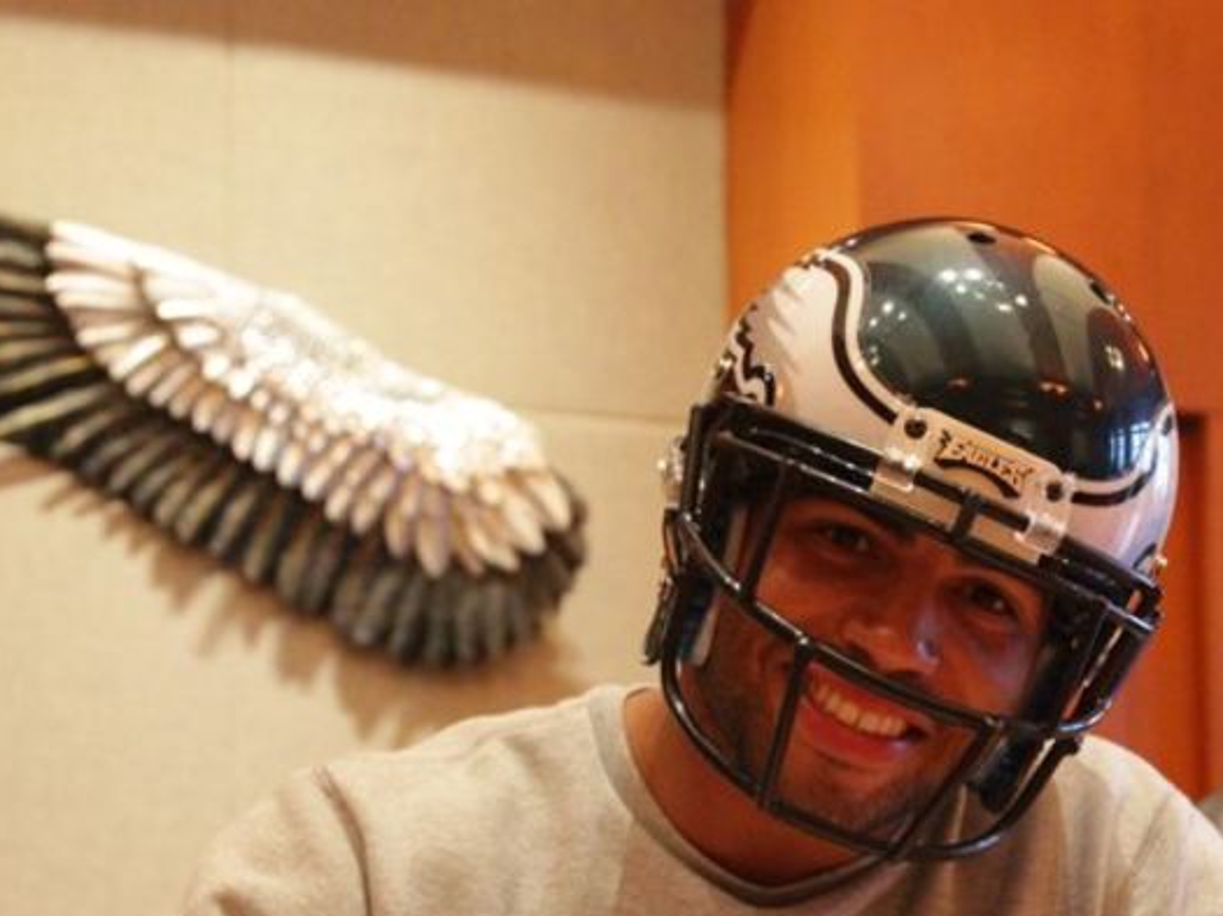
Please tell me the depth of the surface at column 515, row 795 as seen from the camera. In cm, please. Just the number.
191.0

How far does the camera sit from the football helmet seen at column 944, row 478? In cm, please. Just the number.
173.8

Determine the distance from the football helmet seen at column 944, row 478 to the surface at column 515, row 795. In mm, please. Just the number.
284

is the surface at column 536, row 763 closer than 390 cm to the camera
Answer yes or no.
yes

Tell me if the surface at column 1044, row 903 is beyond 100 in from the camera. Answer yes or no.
no

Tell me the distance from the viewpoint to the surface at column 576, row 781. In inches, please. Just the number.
76.0

